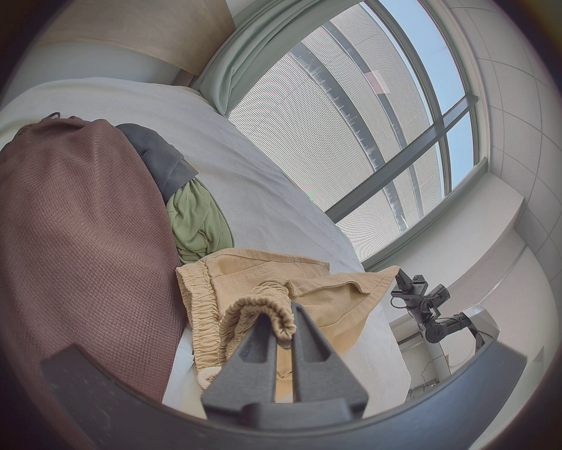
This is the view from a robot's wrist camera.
Out of the spot at [176, 294] and the spot at [168, 216], the one further from the camera is the spot at [168, 216].
From the camera's viewpoint, the farther of the spot at [244, 140] and the spot at [245, 172] is the spot at [244, 140].
The estimated distance from the spot at [244, 140] to the spot at [376, 209] is 143.2 cm.
